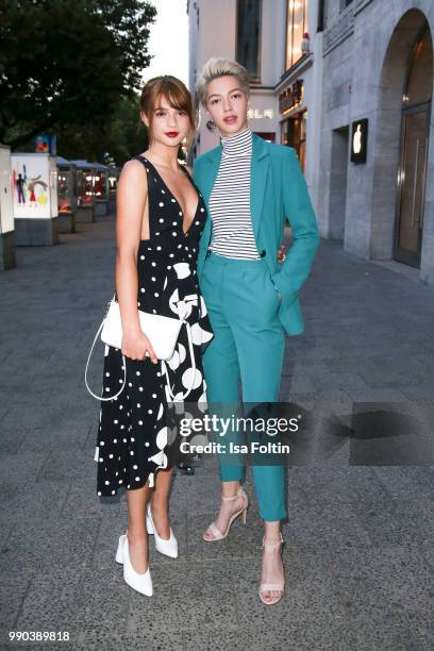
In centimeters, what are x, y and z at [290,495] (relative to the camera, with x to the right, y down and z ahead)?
(40, 93, 355)

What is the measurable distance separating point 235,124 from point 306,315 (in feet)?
18.8

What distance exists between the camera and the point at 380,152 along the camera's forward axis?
13.3 metres

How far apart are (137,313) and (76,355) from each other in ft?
13.6

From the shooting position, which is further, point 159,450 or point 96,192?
point 96,192

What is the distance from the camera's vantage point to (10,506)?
3.40 metres

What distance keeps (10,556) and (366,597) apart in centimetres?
157

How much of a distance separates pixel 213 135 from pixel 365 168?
18.5 meters

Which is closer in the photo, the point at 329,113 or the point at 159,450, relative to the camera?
the point at 159,450

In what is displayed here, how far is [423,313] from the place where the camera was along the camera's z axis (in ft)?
27.1

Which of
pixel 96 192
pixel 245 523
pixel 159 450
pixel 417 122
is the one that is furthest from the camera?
pixel 96 192

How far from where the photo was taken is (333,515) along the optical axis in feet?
10.9

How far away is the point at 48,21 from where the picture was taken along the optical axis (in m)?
21.5

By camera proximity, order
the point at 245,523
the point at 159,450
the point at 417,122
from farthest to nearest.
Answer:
the point at 417,122 → the point at 245,523 → the point at 159,450

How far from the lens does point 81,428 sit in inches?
177

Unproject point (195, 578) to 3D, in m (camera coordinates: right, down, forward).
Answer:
(-0.09, 1.07, 2.76)

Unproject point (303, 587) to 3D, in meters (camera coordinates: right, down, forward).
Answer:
(0.36, 1.09, 2.70)

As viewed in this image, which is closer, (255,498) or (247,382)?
(247,382)

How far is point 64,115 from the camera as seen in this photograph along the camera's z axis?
83.7 feet

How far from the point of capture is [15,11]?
19.8 m

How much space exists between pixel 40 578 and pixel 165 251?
1488mm

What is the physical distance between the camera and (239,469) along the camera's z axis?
10.0 ft

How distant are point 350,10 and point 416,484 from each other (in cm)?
1428
